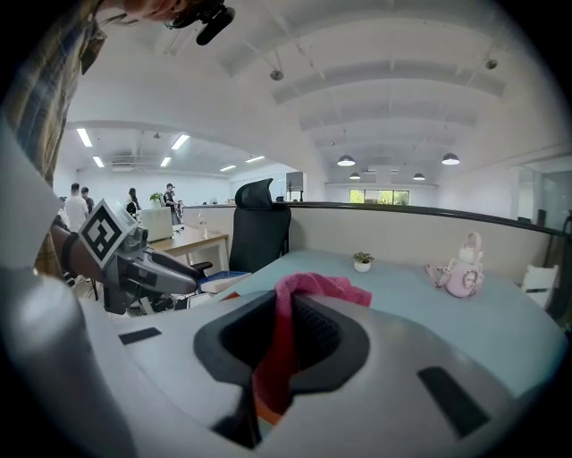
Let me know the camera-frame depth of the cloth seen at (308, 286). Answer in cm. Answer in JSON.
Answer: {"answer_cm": 10.4}
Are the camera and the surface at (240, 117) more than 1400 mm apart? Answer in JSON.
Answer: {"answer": true}
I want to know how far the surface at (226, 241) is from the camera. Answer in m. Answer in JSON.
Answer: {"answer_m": 1.152}
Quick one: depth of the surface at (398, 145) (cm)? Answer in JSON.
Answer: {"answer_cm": 328.2}
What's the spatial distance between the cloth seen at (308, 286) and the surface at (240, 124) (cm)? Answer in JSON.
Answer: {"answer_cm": 320.2}
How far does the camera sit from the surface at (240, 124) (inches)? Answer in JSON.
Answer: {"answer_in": 91.2}
